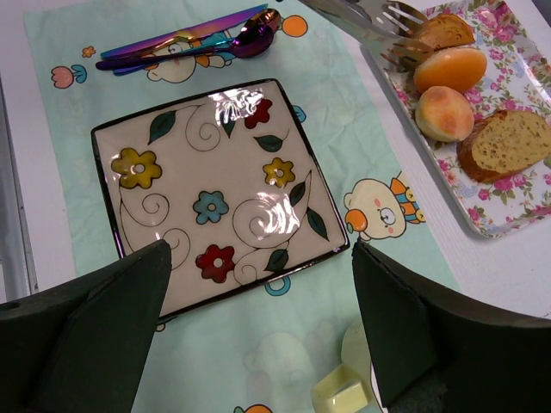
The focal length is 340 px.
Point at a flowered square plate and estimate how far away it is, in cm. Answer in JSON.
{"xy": [216, 190], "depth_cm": 34.8}
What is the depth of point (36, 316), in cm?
6.6
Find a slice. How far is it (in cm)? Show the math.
Position in the image: (508, 142)
Opposite edges: (488, 116), (519, 172)
Size in the image = √((519 − 488)² + (172 − 116)²) = 64 px
Real size ≈ 7.2 cm
Distance from the camera = focal length × real size / size in the image = 340 × 7.2 / 64 = 38.2 cm
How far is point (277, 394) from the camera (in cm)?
30.5
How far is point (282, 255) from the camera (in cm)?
32.8
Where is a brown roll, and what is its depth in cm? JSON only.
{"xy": [441, 33], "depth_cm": 37.2}
